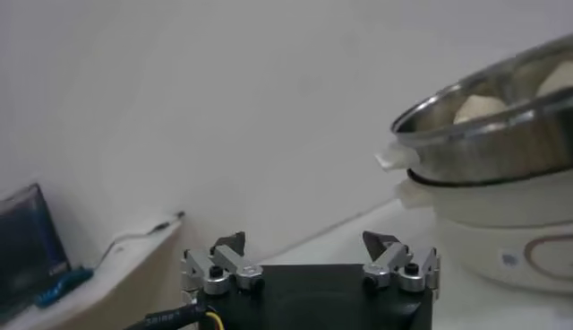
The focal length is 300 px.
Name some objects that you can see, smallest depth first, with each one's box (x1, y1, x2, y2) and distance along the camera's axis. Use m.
1. metal steamer pot: [377, 35, 573, 187]; 0.263 m
2. white electric cooker: [396, 171, 573, 293]; 0.302 m
3. blue cable: [35, 267, 94, 308]; 0.545 m
4. black monitor: [0, 184, 70, 318]; 0.762 m

